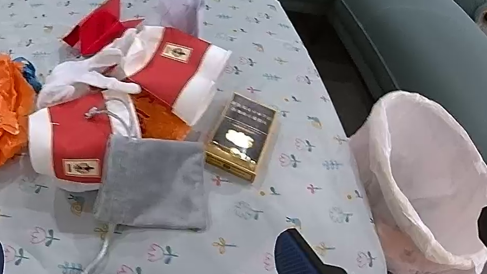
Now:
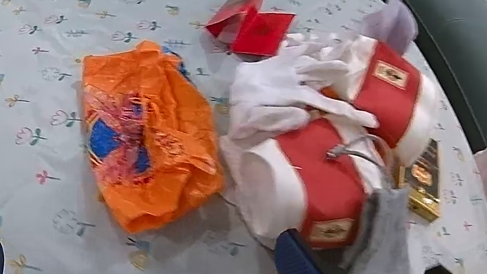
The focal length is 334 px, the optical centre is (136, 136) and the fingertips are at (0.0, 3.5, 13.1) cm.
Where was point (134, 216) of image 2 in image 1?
out of view
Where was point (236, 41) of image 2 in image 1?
[83, 47]
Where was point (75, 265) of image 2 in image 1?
out of view
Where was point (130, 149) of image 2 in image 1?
out of view
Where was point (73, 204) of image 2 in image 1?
out of view
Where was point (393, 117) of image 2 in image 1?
[169, 85]
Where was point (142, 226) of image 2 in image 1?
out of view
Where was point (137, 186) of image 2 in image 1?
out of view
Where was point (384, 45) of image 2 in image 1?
[174, 30]
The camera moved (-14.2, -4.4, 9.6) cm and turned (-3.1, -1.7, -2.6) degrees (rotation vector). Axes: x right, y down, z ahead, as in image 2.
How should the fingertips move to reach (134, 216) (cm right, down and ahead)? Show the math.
Same point in image 1: out of view, so can't triangulate
Estimated depth ≈ 17.7 cm
Right of the camera = (x - centre x) × depth / focal length = (134 - 136) × 17.7 / 334 = -0.1 cm
Down from the camera = (y - centre y) × depth / focal length = (216 - 136) × 17.7 / 334 = 4.2 cm
Offset = (right, down, depth) - fingertips = (-0.1, 4.2, 17.7) - (0.0, 3.5, 13.1) = (-0.1, 0.7, 4.6) cm
Between the fingers? no
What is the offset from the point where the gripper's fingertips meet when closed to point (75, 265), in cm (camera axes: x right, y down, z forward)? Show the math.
Same point in image 1: out of view, so can't triangulate
Estimated depth ≈ 18.8 cm
Right of the camera ≈ -3.7 cm
Down from the camera ≈ 7.7 cm
Offset = (right, down, depth) - fingertips = (-3.7, 7.7, 18.8) - (0.0, 3.5, 13.1) = (-3.7, 4.2, 5.7) cm
Between the fingers? no
